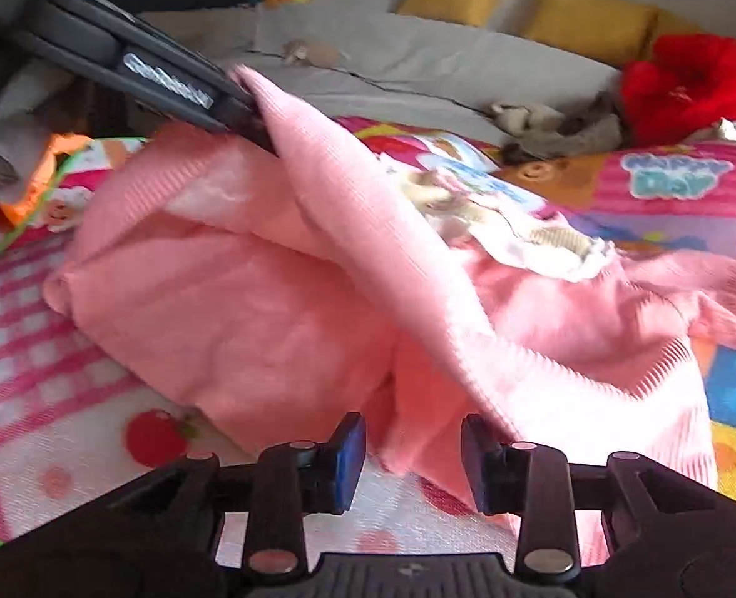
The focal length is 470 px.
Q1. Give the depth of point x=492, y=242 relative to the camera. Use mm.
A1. 297

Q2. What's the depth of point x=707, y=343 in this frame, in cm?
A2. 27.5

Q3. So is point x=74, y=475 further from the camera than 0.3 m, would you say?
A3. no

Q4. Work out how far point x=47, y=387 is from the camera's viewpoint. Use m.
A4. 0.182

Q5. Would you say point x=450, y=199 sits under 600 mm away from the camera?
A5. yes

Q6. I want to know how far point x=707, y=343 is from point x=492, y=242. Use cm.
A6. 18.2

